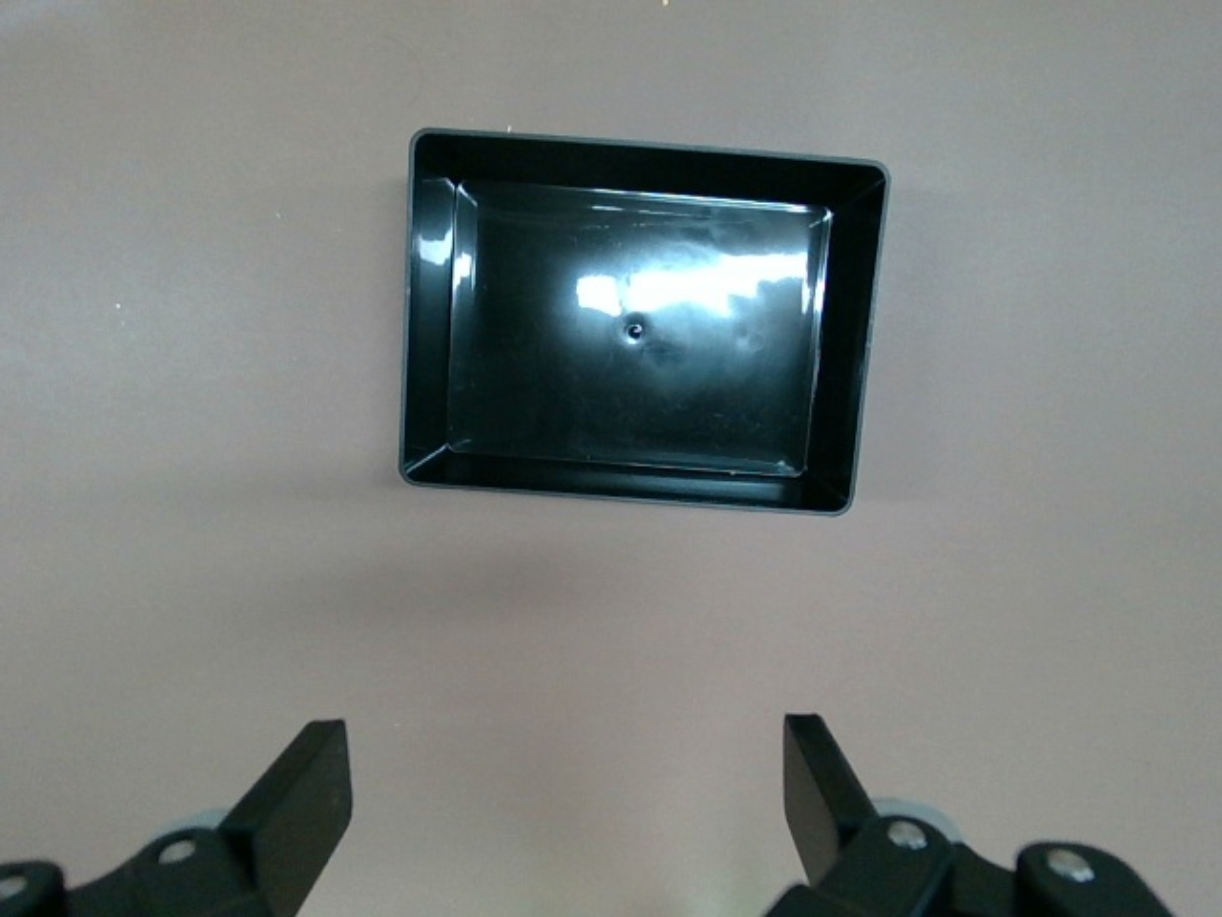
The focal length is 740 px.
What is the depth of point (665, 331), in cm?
59.9
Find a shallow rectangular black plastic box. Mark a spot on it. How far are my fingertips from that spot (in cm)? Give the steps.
Where the fingertips would meet: pixel (567, 730), depth ≈ 16.4 cm
Shallow rectangular black plastic box: pixel (638, 319), depth ≈ 59.8 cm
Forward = object depth - fingertip depth = 59.8 - 16.4 = 43.4 cm
Right of the fingertips ≈ 2.9 cm
Down from the fingertips ≈ -17.4 cm
Distance = √(forward² + right² + down²) = √(43.4² + 2.9² + (-17.4)²) = 46.8 cm
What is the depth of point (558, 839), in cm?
66.5
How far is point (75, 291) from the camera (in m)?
0.598
